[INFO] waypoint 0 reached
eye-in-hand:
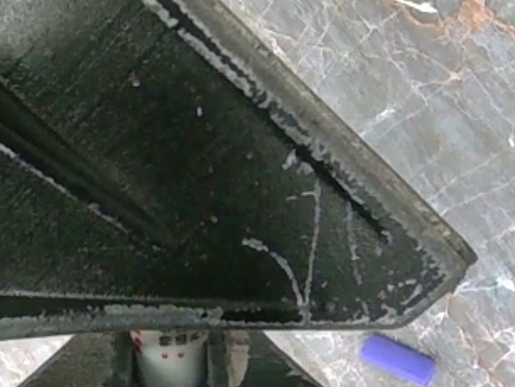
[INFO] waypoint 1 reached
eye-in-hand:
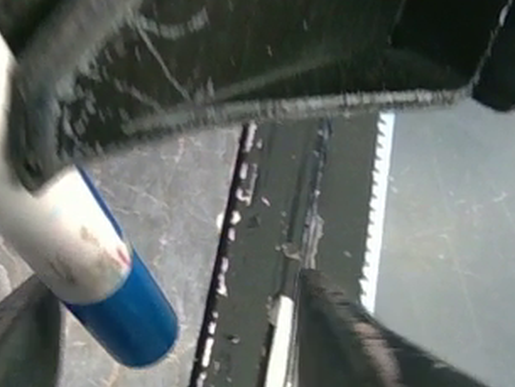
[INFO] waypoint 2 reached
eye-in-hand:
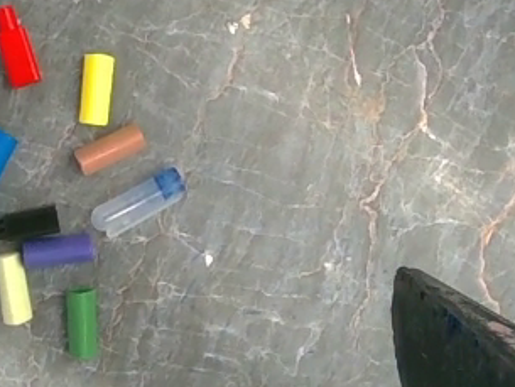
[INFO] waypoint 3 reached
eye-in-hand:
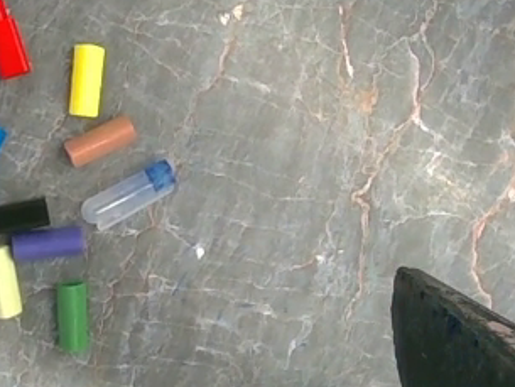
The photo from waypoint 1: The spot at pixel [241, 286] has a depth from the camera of 18 inches.
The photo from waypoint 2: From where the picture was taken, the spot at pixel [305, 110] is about 14 inches away.
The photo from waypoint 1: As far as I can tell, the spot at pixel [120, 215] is 17 inches from the camera.
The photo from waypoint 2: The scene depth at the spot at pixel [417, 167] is 14 inches.
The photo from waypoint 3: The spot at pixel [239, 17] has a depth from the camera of 13 inches.
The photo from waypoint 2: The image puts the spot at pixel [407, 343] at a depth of 5 inches.
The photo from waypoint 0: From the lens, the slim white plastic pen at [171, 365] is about 4 inches away.
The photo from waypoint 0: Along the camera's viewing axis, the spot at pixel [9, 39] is 3 inches out.
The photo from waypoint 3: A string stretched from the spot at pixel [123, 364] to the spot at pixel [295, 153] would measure 5 inches.
